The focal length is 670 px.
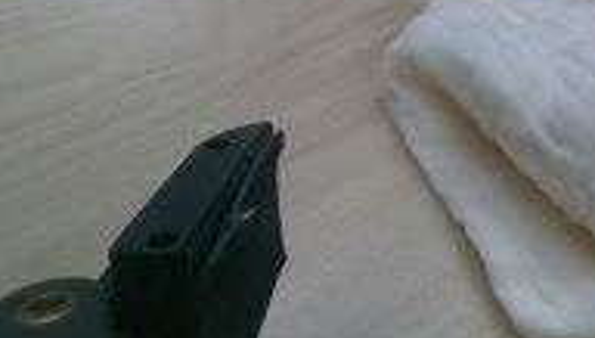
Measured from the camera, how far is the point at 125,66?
0.608 ft

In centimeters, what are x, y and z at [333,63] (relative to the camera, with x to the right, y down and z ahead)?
(1.1, -3.1, 19.4)

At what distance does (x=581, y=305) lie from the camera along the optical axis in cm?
15.6

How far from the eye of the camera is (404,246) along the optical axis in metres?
0.16

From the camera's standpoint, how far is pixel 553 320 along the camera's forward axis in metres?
0.15

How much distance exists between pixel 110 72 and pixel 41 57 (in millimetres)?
18

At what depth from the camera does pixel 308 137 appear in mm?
178

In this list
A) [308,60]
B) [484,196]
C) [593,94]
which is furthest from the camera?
[308,60]

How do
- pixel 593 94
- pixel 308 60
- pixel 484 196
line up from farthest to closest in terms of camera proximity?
pixel 308 60, pixel 484 196, pixel 593 94

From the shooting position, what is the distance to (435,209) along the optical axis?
169 millimetres

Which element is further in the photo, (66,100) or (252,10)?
(252,10)

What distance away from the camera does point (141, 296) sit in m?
0.07

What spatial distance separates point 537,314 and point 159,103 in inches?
4.24

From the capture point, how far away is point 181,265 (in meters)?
0.07

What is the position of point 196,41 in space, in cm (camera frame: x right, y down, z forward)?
(-2.7, -3.6, 19.3)

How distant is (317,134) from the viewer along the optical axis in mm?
179

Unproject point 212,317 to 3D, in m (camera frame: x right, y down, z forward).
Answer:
(-0.009, 0.016, 0.076)

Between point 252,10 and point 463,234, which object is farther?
point 252,10

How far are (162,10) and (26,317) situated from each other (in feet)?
0.46

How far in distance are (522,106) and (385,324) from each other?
0.06 m

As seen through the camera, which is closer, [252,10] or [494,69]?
[494,69]
